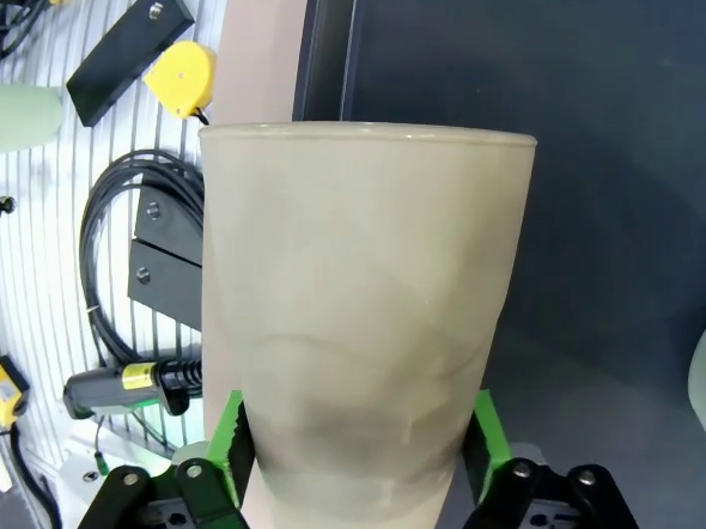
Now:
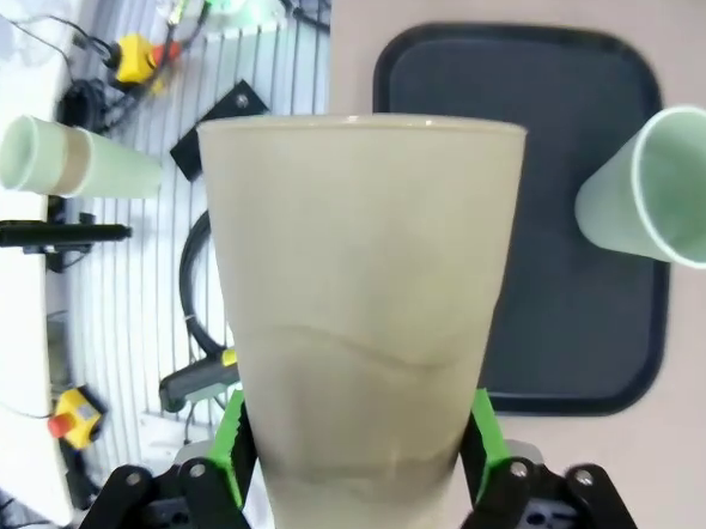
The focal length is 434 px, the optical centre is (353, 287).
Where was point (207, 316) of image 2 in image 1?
[113, 309]
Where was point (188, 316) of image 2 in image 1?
[91, 307]
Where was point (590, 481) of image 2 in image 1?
on the gripper
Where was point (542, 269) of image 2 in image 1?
[594, 442]
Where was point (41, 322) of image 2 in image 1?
out of view
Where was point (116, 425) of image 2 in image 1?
[39, 402]
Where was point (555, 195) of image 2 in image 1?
[667, 316]
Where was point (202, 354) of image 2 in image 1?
[109, 358]
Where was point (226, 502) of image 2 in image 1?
on the gripper
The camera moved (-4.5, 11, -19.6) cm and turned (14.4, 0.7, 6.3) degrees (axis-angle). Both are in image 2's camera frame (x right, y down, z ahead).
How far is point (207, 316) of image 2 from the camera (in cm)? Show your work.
Match in image 1: (113, 309)
Lens distortion: too large to triangulate
Depth by eye ≈ 57.9 cm
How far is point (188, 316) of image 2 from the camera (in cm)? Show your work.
Match in image 1: (91, 307)
Lens distortion: too large to triangulate
Depth by eye ≈ 57.9 cm
